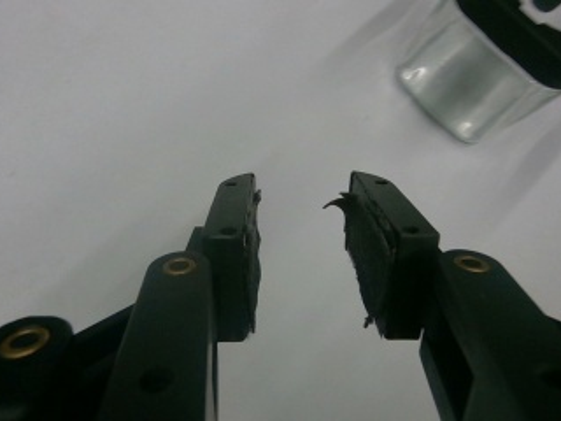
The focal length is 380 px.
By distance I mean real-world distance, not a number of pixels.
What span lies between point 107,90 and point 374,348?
204 mm

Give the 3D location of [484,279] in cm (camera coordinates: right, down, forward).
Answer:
(3.6, 1.2, 6.8)

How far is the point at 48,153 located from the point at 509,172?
0.882 ft

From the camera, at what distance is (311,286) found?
0.667 ft

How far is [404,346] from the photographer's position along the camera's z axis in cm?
20.3

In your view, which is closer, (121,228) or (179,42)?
(121,228)

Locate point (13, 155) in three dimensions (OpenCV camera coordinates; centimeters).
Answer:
(-14.2, -2.9, 19.8)

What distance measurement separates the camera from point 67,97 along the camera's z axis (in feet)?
0.69

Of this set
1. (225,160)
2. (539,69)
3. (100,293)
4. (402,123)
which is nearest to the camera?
(539,69)

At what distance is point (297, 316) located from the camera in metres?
0.20

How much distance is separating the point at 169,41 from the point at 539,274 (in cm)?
25.9

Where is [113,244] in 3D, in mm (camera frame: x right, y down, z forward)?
(-86, 18, 195)

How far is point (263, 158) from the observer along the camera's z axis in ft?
0.71

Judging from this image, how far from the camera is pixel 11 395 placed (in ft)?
0.16

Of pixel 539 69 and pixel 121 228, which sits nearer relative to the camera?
pixel 539 69

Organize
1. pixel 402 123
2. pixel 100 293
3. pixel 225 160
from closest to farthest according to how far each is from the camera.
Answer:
1. pixel 100 293
2. pixel 225 160
3. pixel 402 123

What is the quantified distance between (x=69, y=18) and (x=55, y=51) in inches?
0.92

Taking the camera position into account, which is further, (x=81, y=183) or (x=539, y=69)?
(x=81, y=183)

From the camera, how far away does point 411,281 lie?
0.254ft

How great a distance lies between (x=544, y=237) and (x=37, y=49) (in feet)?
1.04

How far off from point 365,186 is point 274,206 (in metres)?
0.11

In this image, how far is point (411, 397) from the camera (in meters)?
0.20

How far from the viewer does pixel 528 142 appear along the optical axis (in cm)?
24.4
